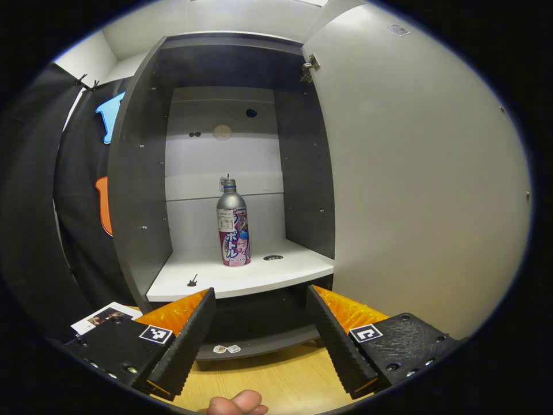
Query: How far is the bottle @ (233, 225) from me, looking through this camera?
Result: 13.2 inches
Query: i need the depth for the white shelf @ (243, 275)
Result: 11.9 inches
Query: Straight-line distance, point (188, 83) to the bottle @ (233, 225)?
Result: 20.2 inches
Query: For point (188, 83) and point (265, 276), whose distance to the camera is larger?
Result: point (188, 83)
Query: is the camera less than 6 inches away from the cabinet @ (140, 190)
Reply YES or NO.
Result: NO
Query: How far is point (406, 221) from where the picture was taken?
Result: 7.2 inches
